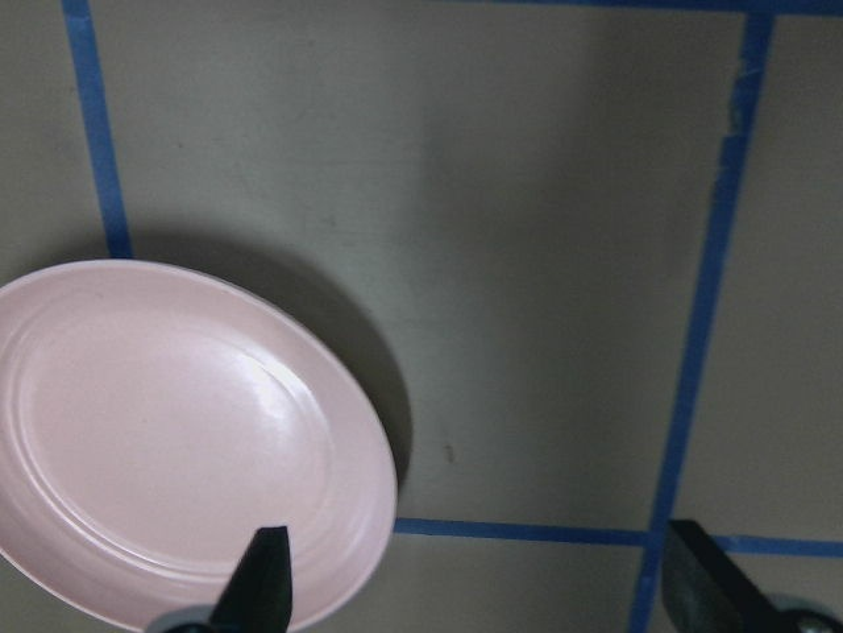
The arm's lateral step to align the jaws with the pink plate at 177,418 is 13 centimeters to the left.
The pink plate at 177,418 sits 28 centimeters from the camera.
